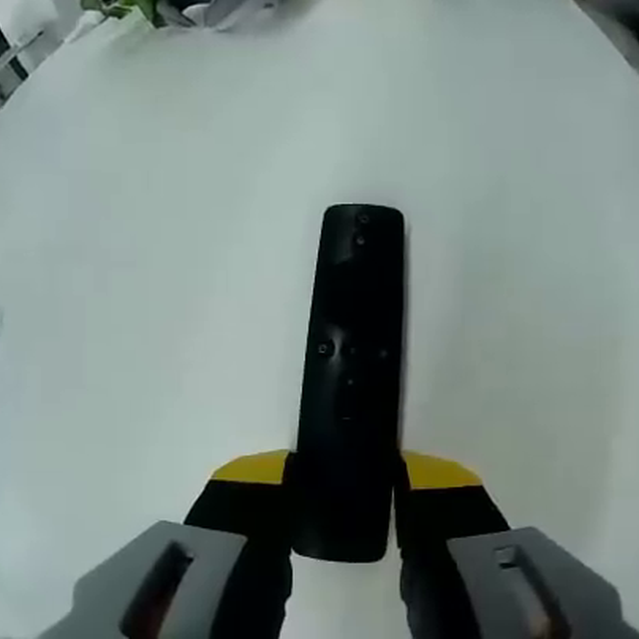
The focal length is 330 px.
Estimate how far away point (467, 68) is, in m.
0.22
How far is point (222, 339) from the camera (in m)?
0.15
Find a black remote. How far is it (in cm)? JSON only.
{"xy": [342, 465], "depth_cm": 10.1}
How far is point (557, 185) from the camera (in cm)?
17.8
